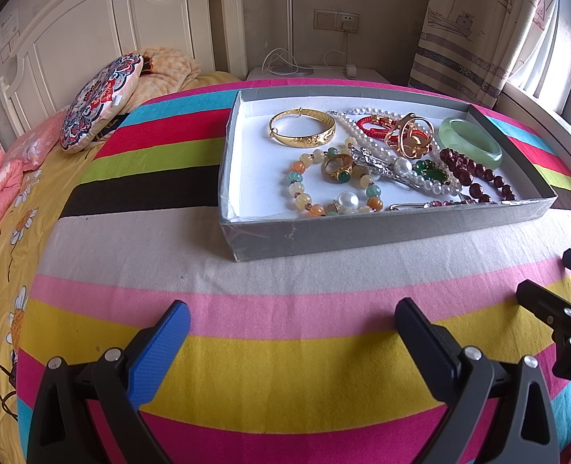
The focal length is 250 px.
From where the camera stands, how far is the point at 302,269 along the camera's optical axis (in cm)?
13.0

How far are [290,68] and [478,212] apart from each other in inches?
33.09

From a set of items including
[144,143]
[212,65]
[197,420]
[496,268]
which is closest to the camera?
[197,420]

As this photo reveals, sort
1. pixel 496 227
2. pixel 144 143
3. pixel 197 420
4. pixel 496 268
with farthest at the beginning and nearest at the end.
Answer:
1. pixel 144 143
2. pixel 496 227
3. pixel 496 268
4. pixel 197 420

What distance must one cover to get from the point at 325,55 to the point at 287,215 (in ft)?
3.043

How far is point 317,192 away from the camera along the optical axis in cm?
16.1

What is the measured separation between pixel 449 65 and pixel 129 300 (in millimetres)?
888

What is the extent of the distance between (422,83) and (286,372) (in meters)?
0.839

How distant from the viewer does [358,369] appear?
9.7 cm

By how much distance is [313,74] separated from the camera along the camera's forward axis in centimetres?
71.5

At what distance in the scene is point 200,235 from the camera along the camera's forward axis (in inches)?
5.76

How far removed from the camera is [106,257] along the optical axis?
0.451 ft

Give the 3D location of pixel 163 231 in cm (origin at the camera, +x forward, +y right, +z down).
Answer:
(14.9, -8.1, -0.1)

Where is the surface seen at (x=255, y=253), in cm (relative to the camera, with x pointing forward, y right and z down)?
(12.8, -1.6, 1.1)

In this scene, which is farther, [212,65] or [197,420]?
[212,65]

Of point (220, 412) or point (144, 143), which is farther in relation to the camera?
point (144, 143)

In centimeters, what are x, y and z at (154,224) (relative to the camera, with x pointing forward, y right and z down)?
(15.3, -9.0, -0.5)

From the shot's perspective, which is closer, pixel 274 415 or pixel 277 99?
pixel 274 415

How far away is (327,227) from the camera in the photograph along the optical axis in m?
0.117

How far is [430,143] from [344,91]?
0.347 ft

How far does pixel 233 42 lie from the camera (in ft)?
2.246

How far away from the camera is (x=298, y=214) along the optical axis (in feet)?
0.494

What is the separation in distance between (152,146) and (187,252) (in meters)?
0.148
